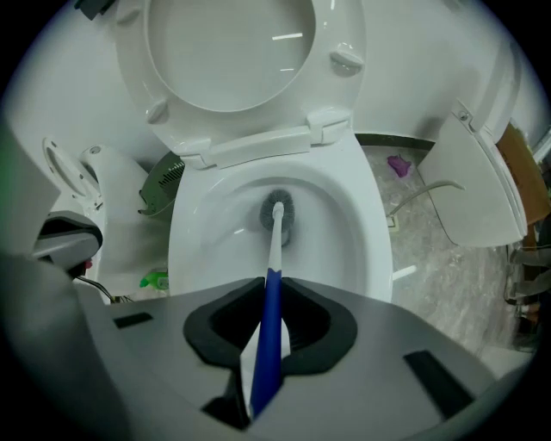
Find the distance between the toilet brush at x=275, y=246 and the camera.
1. 14.1 cm
2. 40.8 cm
3. 28.7 cm
4. 20.1 cm
-> 1
What depth does the camera see the surface at x=270, y=191 at?
1. 121.3 cm
2. 32.7 cm
3. 63.0 cm
-> 2
depth check: the surface at x=325, y=208 vs the surface at x=280, y=310, which is farther
1. the surface at x=325, y=208
2. the surface at x=280, y=310
-> 1
What depth does the camera see the surface at x=164, y=170 at?
1. 50.8 cm
2. 102.1 cm
-> 1
Can you tell how far the surface at x=338, y=144 is from the camera?
1. 21.5 cm
2. 8.7 cm
3. 13.6 cm
-> 1
Which object has the greater depth, the surface at x=202, y=179 or the surface at x=275, y=140?
1. the surface at x=275, y=140
2. the surface at x=202, y=179
-> 2
